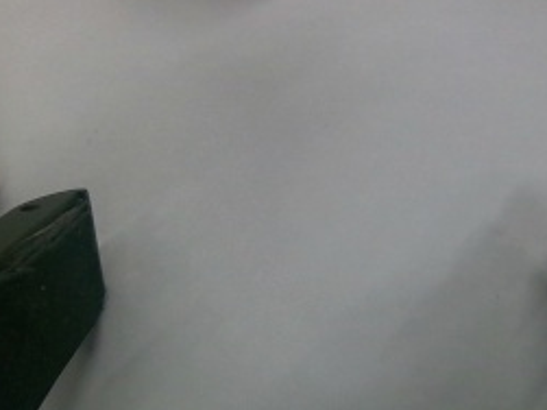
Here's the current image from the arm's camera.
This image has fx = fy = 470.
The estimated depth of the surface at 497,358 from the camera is 4 inches.
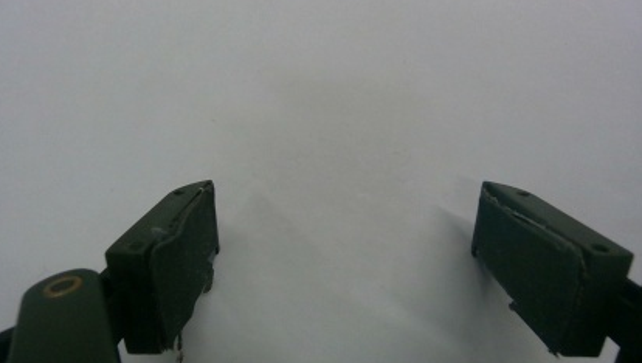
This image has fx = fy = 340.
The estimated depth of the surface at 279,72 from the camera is 6 inches.
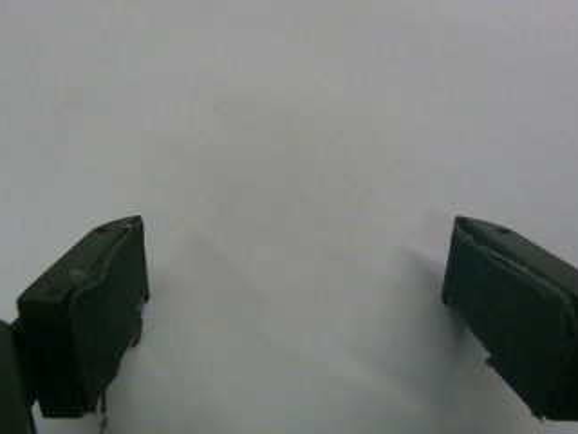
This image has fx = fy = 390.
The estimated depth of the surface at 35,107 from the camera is 5 inches.
